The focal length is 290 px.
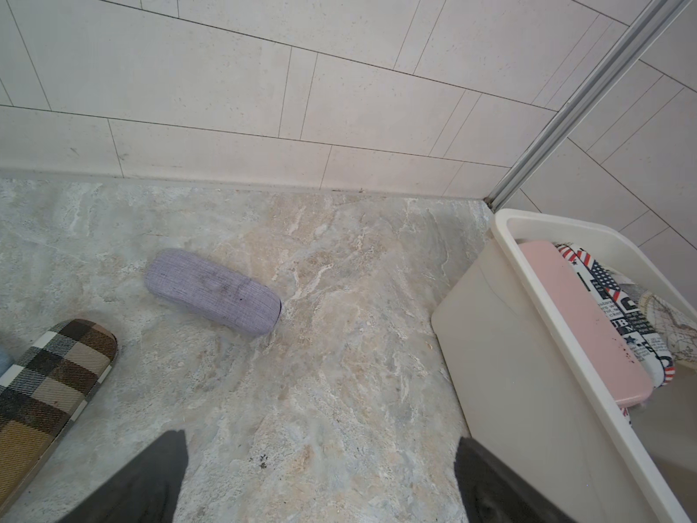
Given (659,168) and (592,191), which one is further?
(592,191)

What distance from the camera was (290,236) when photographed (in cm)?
44.9

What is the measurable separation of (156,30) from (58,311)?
320 mm

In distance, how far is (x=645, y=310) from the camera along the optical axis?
0.346 metres

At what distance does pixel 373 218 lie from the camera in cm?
54.5

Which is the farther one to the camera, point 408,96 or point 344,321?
point 408,96

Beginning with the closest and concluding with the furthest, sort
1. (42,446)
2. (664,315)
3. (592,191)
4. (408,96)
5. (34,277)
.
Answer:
(42,446), (34,277), (664,315), (408,96), (592,191)

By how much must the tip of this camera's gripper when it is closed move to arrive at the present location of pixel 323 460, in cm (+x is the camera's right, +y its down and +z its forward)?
(-1.9, 13.4, 19.3)

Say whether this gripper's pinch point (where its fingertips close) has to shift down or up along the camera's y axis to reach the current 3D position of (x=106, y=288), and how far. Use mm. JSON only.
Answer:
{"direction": "up", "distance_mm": 25}

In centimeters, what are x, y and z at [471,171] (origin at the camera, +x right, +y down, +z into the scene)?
(26.6, -18.1, 67.2)

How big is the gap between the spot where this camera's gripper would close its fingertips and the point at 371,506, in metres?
0.252

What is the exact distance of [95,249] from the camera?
332 mm

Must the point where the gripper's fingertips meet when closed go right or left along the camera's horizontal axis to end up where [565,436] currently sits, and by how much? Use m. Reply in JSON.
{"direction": "right", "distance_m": 0.190}

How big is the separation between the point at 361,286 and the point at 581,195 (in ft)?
1.617

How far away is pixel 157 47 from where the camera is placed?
350mm

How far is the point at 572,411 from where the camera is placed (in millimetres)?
253

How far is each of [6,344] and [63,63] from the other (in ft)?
1.013

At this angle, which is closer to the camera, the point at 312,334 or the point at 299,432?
the point at 299,432

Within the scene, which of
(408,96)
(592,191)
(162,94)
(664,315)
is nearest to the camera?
(664,315)

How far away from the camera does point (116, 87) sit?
36.3cm

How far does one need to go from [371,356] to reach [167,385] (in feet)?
0.768

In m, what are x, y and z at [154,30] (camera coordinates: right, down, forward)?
(-0.230, -0.256, 0.338)

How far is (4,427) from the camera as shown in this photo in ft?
0.629

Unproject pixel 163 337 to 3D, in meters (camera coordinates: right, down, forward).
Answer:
(-0.204, 0.079, 0.301)

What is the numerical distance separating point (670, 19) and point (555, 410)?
2.013ft

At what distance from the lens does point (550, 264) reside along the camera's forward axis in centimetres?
33.3

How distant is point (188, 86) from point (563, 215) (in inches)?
28.14
